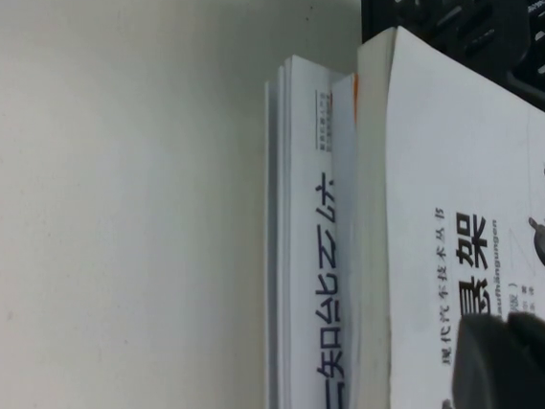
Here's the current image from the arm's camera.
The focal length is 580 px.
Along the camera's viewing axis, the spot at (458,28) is 29 cm out.
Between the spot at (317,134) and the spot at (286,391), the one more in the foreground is the spot at (286,391).
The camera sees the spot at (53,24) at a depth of 25 cm.
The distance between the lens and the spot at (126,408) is 23 cm.
